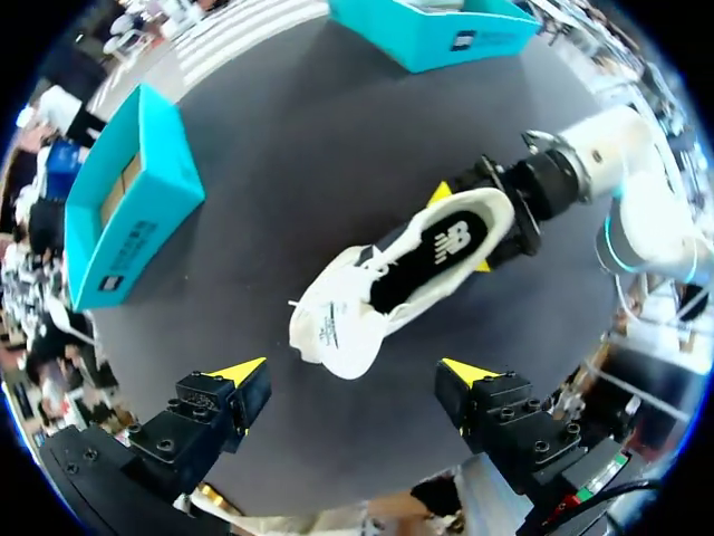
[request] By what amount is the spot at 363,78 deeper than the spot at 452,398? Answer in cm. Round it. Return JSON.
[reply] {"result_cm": 21}
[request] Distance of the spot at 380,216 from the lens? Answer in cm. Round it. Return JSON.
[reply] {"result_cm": 30}
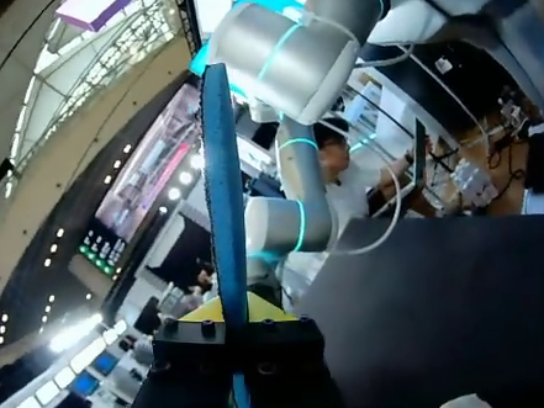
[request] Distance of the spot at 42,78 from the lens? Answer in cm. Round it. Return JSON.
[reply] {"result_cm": 312}
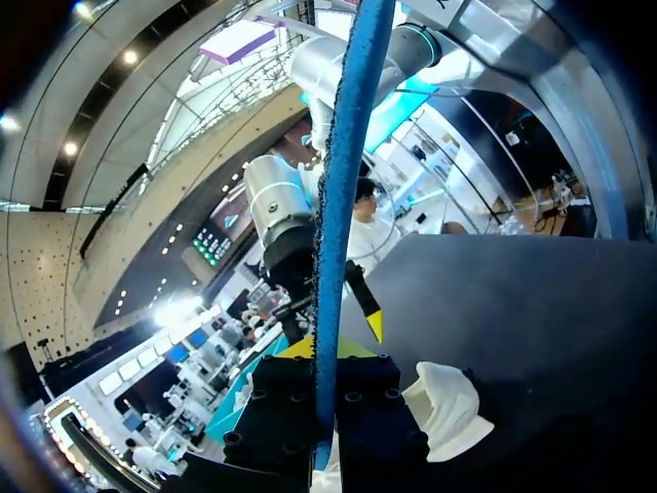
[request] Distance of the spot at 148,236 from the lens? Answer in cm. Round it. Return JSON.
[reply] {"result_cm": 447}
